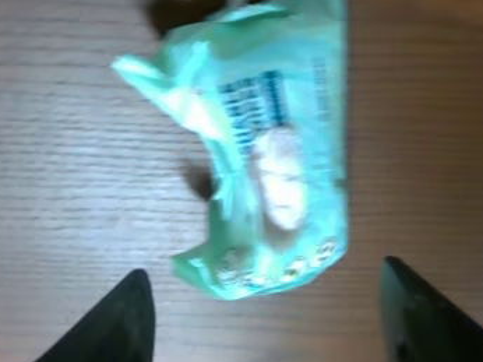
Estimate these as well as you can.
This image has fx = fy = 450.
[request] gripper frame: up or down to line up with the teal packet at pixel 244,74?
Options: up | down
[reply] up
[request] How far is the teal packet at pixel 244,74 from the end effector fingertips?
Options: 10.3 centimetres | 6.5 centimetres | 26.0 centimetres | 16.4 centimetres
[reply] 6.5 centimetres
